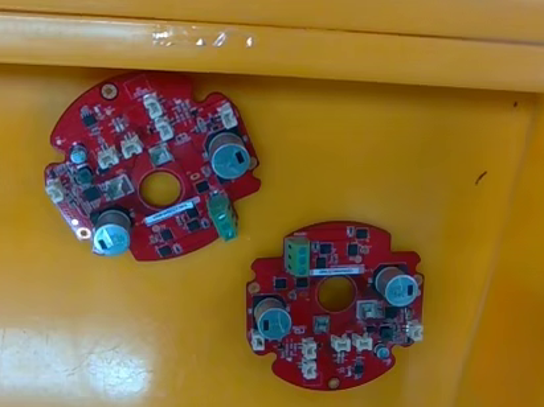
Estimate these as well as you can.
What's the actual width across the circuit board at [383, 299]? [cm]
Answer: Something like 8.9 cm.
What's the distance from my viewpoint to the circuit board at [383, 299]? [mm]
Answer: About 264 mm.
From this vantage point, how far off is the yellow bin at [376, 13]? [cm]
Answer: Around 16.2 cm.
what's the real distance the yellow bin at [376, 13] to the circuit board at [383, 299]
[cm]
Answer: 15.1 cm
